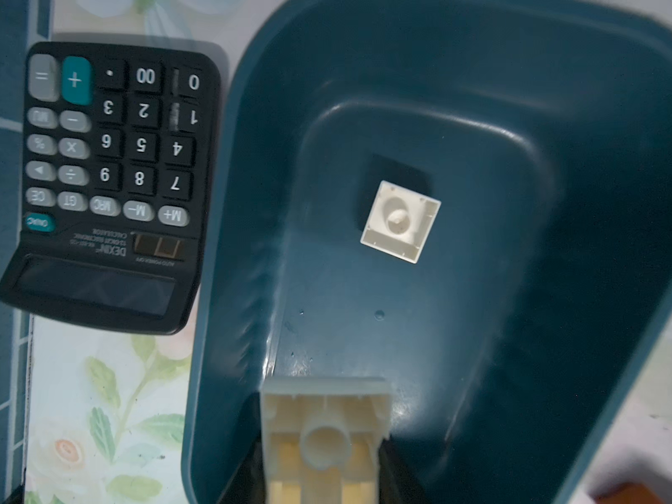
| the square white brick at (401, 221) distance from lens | 150 mm |
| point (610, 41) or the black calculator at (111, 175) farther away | the black calculator at (111, 175) |
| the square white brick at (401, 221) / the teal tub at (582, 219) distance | 80 mm |
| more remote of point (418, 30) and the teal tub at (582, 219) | the teal tub at (582, 219) |
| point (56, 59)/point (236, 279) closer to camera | point (236, 279) |
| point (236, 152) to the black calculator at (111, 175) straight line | 101 mm |
